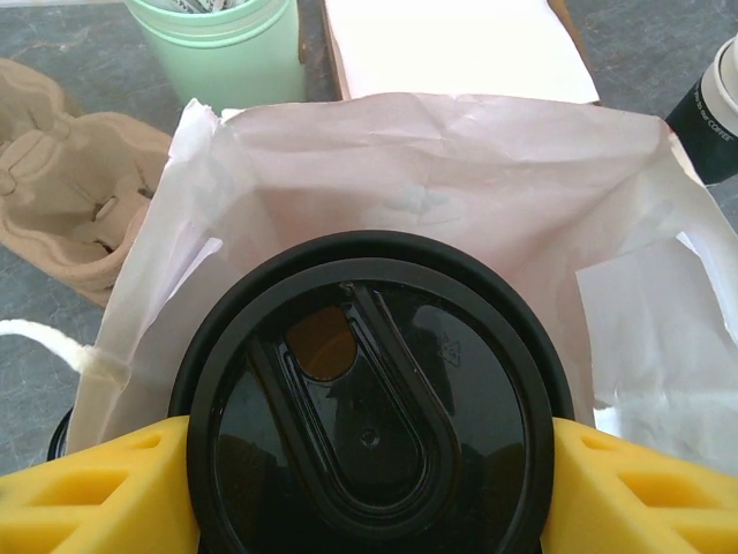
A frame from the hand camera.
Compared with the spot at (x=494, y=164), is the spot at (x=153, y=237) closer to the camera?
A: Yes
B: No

A

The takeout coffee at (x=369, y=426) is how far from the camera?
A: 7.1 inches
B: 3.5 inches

B

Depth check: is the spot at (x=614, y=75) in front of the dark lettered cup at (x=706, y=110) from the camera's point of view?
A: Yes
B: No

B

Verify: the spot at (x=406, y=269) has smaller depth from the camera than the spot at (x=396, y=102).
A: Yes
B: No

A

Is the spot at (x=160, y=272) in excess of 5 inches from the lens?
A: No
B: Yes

A

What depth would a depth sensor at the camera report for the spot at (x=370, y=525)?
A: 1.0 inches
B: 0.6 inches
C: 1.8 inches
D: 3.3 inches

D

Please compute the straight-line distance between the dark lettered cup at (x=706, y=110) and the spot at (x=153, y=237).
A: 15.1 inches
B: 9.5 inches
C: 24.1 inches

A

